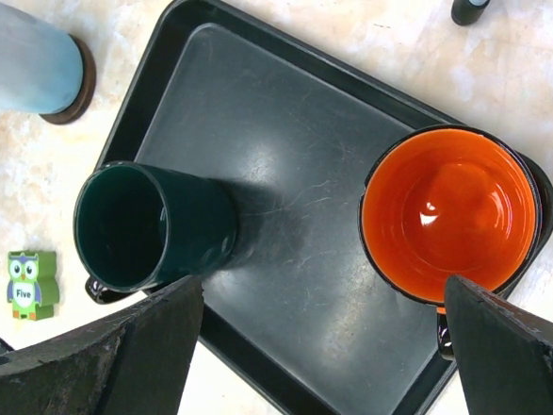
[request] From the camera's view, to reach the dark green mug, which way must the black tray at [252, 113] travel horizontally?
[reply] left
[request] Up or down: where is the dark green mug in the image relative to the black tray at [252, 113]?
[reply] down
